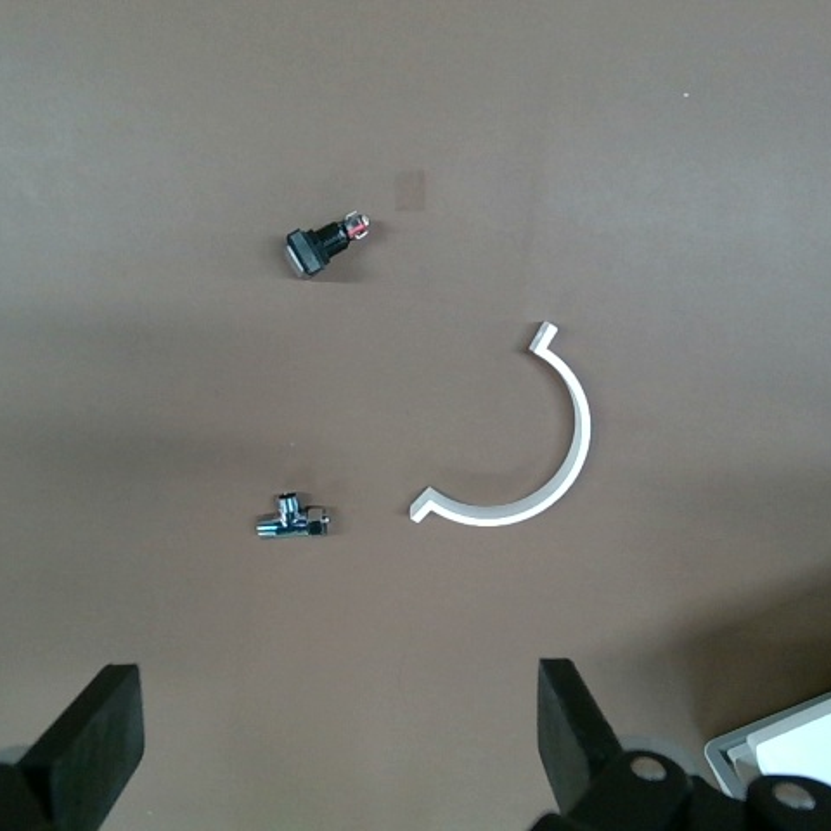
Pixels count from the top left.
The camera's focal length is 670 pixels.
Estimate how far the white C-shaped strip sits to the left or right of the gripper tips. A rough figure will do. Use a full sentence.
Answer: The left/right displacement of the white C-shaped strip relative to the tool tip is 4 cm to the right.
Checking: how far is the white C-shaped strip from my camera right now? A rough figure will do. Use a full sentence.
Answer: From the viewpoint of this photo, the white C-shaped strip is 56 cm away.
